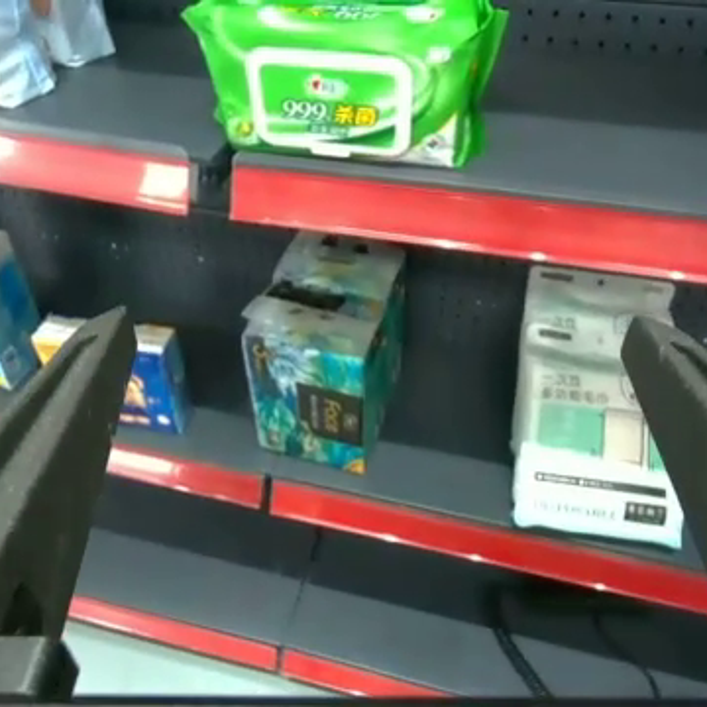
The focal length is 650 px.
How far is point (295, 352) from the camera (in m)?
0.637
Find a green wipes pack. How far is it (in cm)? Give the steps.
Position in the image: (350, 79)
Endpoints: (215, 83), (486, 83)
Apparent span = 486 - 215 = 271 px
Actual span ≈ 18.9 cm
Distance from the camera = focal length · actual span / apparent span = 650 · 18.9 / 271 = 45.3 cm
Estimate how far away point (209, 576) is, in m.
1.002
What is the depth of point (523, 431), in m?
0.703
